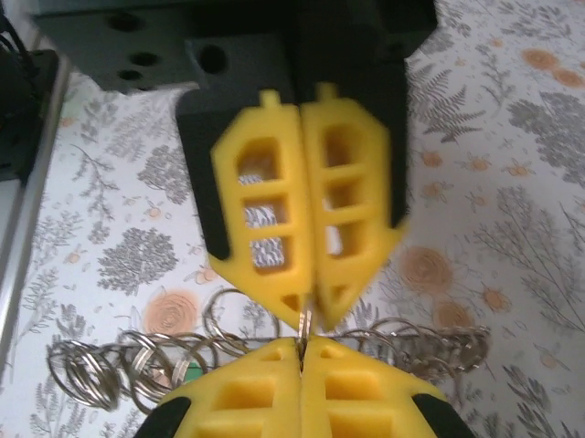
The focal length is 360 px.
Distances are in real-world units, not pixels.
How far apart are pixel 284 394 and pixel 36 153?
1.301 ft

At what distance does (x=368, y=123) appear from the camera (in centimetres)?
8.3

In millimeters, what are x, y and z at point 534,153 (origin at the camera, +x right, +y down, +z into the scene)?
(229, -62, 339)

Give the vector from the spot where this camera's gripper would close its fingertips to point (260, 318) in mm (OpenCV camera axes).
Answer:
(-27, 36, 166)

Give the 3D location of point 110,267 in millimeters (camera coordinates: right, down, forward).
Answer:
(-147, 39, 283)

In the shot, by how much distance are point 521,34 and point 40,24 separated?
0.543 m

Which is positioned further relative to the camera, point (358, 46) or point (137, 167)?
point (137, 167)

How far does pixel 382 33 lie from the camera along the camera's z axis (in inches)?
3.11

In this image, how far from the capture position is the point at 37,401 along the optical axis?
0.761 ft

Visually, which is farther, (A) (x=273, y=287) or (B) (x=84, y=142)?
(B) (x=84, y=142)

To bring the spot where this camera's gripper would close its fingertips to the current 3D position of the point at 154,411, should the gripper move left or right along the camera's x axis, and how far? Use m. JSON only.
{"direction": "left", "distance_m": 0.025}

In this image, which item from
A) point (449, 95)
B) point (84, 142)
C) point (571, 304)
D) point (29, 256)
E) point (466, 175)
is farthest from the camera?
point (449, 95)

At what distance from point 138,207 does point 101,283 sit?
0.072 m

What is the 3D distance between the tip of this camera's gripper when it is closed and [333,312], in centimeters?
1.4

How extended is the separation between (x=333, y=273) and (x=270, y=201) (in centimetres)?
2.5

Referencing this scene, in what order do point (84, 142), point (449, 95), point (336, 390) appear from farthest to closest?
point (449, 95)
point (84, 142)
point (336, 390)

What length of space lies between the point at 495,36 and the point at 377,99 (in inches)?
18.69

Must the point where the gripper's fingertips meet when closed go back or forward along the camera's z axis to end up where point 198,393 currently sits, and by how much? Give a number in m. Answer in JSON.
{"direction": "back", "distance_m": 0.029}

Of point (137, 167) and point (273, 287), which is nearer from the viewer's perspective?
point (273, 287)

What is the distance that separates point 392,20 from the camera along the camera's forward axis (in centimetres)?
10.4

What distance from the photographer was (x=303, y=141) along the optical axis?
0.271 feet

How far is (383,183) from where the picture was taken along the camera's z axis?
0.088m

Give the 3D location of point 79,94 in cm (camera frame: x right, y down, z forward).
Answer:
(-24.4, -14.1, 39.9)

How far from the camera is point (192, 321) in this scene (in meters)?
0.259

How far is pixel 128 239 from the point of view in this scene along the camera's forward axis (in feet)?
0.973

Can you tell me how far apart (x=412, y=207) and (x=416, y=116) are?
11.7 centimetres

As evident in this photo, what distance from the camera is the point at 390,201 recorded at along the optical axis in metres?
0.090
